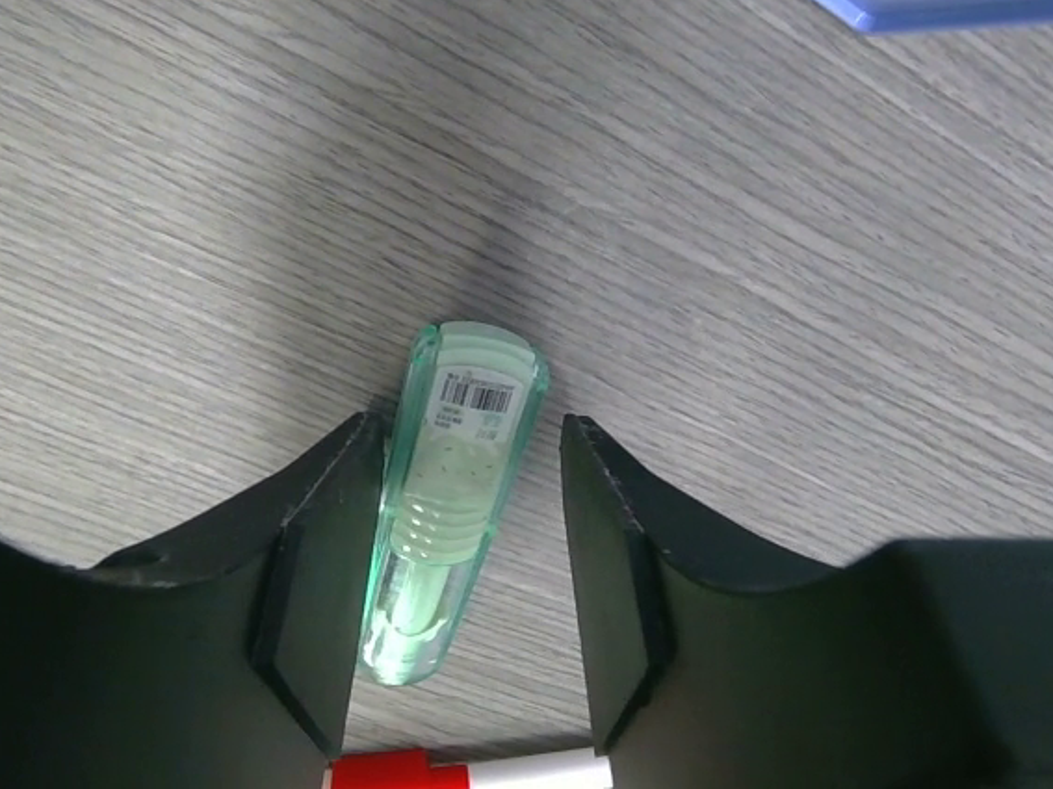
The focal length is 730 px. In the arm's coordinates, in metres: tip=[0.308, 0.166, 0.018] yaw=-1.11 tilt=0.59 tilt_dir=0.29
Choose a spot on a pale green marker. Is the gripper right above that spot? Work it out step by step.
Pale green marker: at (474, 385)
Spot straight below the gripper: (466, 430)
Offset right in the picture ≈ 0.000 m
Offset up in the picture ≈ 0.013 m
Picture right, in the arm's axes = (cos(yaw), sin(yaw)) = (cos(-1.11), sin(-1.11)) = (0.445, -0.896)
Picture up, in the arm's axes = (-sin(yaw), cos(yaw)) = (0.896, 0.445)
Move = offset right * picture right + offset up * picture up = 0.000 * (0.445, -0.896) + 0.013 * (0.896, 0.445) = (0.012, 0.006) m
Target = tip + move = (0.308, 0.166) + (0.012, 0.006) = (0.320, 0.172) m
Length of the move = sqrt(0.012^2 + 0.006^2) = 0.013 m
Lined up (within 0.02 m)? 0.013 < 0.02, so yes
